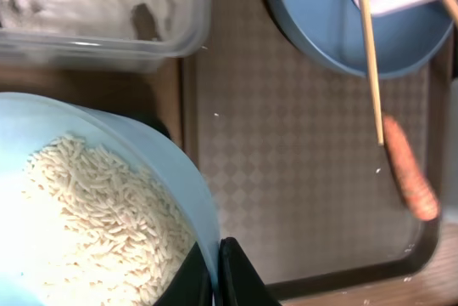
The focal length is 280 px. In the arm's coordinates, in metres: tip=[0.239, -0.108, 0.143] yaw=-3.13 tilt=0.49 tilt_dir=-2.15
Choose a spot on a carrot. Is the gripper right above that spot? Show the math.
Carrot: at (419, 195)
Going straight down, the gripper lands at: (162, 183)
Gap right in the image ≈ 0.266 m
Gap up in the image ≈ -0.019 m
Image right, in the arm's axes = (cos(yaw), sin(yaw)) = (cos(-3.13), sin(-3.13)) = (-1.000, -0.012)
Image up, in the arm's axes = (-sin(yaw), cos(yaw)) = (0.012, -1.000)
Move = gap right × image right + gap up × image up = 0.266 × (-1.000, -0.012) + (-0.019) × (0.012, -1.000) = (-0.266, 0.016) m
Target = tip + move = (0.239, -0.108) + (-0.266, 0.016) = (-0.027, -0.092) m
Distance to move = √((-0.266)² + 0.016²) = 0.266 m
Lined up (within 0.02 m)? 0.266 ≥ 0.02, so no
